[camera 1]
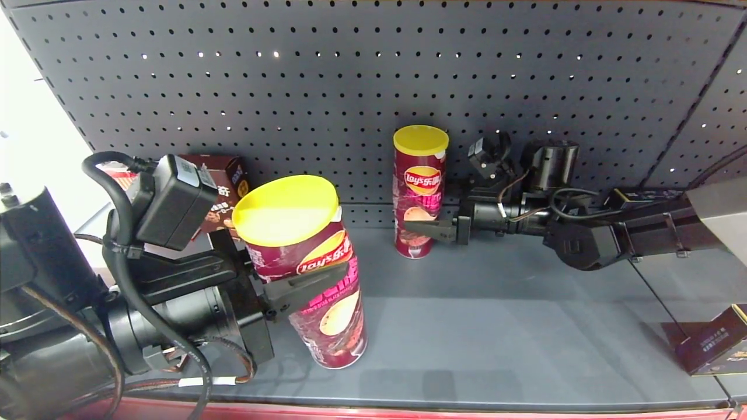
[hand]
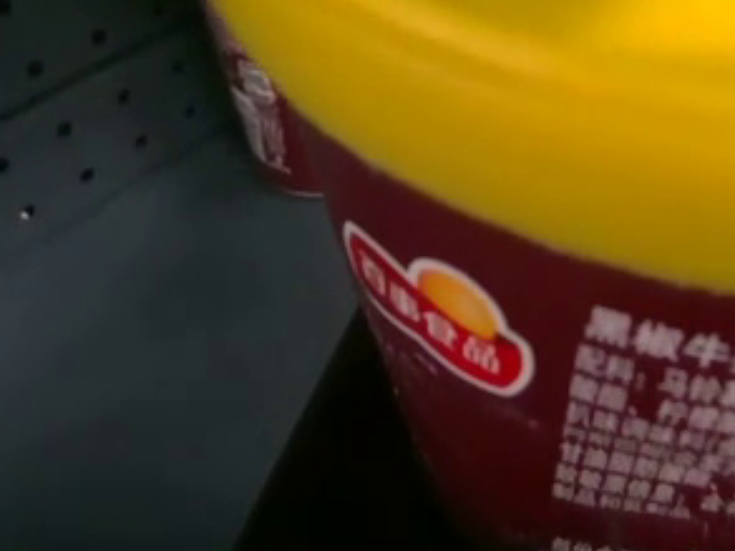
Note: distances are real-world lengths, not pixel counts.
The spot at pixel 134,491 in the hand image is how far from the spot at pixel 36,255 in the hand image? 104 mm
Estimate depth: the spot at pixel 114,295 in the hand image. 325 mm
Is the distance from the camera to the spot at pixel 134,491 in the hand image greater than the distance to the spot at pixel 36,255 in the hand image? No
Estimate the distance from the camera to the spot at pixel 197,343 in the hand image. 314 mm
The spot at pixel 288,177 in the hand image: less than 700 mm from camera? Yes
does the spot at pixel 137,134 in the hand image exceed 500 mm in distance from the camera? No
